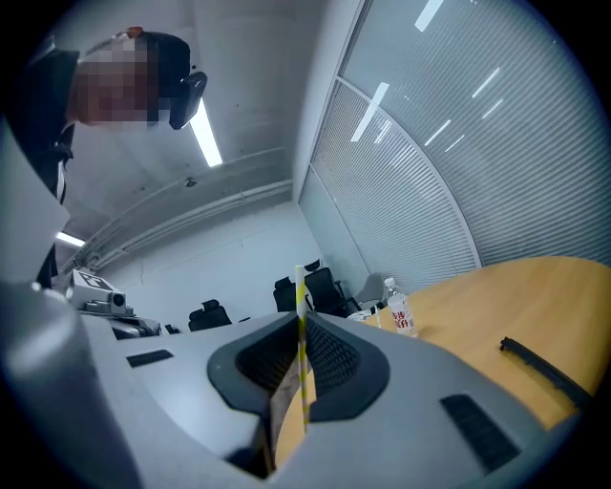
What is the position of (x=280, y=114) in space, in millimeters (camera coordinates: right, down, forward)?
(-463, -2239, 2006)

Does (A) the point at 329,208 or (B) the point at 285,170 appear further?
(B) the point at 285,170

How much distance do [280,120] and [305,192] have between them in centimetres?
141.5

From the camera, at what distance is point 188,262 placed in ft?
8.12

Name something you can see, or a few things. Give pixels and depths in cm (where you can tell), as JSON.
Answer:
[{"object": "water bottle", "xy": [398, 314]}, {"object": "straw", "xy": [301, 287], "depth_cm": 10.4}]

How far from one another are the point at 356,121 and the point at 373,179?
489mm

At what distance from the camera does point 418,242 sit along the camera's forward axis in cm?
87.7

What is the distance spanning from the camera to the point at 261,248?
2779mm

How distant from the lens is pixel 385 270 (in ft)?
4.33

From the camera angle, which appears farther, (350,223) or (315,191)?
(315,191)

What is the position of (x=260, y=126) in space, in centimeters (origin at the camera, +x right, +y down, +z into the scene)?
(-84.0, -209.3, 212.6)

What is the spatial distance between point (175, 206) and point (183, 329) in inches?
100.62

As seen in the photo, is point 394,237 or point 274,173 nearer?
point 394,237

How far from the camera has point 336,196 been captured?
1.63m

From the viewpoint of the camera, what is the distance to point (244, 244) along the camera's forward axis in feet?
9.05

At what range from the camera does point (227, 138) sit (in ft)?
6.86

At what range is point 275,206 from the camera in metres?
3.06

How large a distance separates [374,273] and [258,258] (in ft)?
6.98
